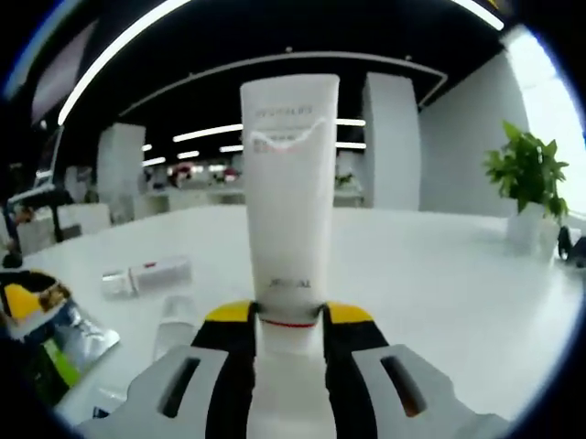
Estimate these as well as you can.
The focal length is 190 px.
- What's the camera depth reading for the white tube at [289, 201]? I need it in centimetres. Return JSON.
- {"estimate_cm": 10}
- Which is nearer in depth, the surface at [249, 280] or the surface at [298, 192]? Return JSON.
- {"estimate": "surface at [298, 192]"}
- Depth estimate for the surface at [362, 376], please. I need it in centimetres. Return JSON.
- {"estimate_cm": 4}
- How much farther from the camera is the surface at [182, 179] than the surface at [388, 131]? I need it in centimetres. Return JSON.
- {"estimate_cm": 218}
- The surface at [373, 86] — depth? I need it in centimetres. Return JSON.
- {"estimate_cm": 209}
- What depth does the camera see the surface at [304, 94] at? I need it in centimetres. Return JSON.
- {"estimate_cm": 9}
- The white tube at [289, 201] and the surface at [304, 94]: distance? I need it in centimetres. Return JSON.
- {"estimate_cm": 6}
